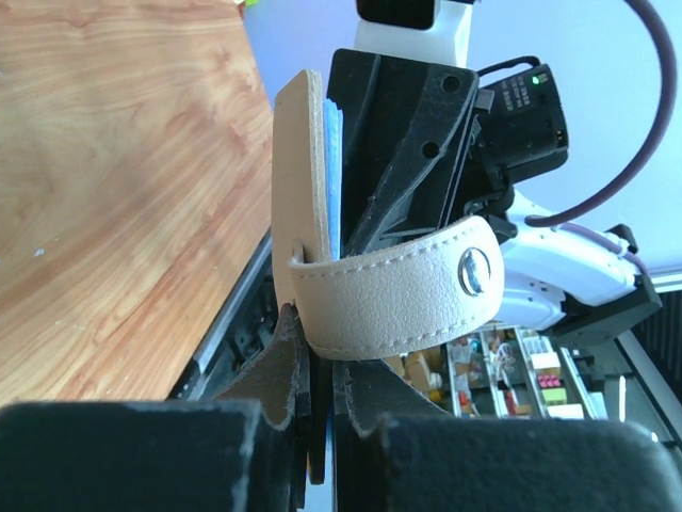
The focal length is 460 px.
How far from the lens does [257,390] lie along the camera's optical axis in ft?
0.264

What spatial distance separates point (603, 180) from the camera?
69.9 cm

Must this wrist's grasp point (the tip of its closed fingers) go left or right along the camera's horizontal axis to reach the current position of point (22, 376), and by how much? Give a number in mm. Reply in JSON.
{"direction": "left", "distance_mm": 155}

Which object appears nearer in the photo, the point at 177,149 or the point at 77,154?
the point at 77,154

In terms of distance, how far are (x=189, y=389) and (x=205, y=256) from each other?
0.120 meters

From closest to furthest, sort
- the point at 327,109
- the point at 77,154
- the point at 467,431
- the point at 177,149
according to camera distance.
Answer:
the point at 467,431
the point at 327,109
the point at 77,154
the point at 177,149

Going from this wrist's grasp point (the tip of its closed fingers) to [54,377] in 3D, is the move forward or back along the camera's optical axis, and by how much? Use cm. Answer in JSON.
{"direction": "forward", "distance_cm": 9.4}

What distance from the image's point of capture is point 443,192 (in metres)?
0.232

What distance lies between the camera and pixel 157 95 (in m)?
0.388

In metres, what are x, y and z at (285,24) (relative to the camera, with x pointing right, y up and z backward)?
(-0.081, 0.333, -0.659)

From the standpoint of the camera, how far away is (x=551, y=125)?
0.281m

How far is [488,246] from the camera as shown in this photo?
0.096m

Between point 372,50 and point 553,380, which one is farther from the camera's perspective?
point 553,380

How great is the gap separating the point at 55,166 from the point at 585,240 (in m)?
0.433

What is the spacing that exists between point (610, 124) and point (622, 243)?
291mm

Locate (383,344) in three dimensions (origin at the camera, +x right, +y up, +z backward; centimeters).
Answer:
(0.8, -1.7, -9.1)

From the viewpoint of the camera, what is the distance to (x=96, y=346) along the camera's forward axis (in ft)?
0.903

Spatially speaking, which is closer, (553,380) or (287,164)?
(287,164)

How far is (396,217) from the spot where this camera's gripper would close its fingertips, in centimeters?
8.2

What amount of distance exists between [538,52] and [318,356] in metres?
0.664

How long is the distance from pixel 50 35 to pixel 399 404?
32.5cm

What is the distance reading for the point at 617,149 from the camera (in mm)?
676

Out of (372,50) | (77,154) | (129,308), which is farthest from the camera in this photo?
(129,308)

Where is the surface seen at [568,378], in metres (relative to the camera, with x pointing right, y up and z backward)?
(2.262, -1.217, -4.615)

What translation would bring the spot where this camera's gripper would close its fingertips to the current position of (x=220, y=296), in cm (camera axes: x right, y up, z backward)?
(-10.9, -1.9, -28.3)

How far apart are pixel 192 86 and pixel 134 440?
1.558 ft

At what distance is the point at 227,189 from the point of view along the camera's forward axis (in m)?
0.487
